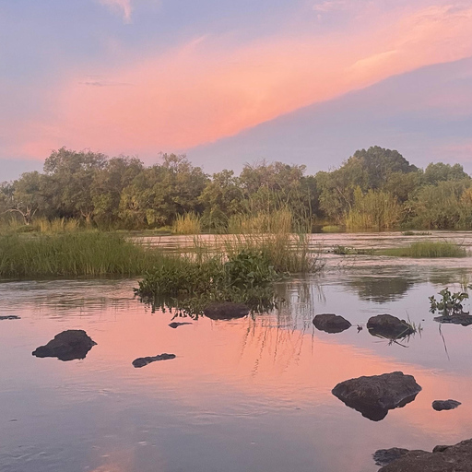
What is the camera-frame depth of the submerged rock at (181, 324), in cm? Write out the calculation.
Opposite edges: (169, 327), (191, 322)
Actual span parallel to the image plane ≈ 28.8 cm
Span in pixels = sqrt((191 - 169)^2 + (327 - 322)^2) = 23 px
Focal length ≈ 620 px
Depth = focal length * actual span / span in pixels = 620 * 28.8 / 23 = 776.3 cm
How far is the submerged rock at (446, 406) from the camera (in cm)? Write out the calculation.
Opposite edges: (431, 406), (461, 404)
Actual span parallel to the image plane ≈ 21.4 cm
Span in pixels = sqrt((461 - 431)^2 + (406 - 404)^2) = 30 px
Depth = focal length * actual span / span in pixels = 620 * 21.4 / 30 = 442.3 cm
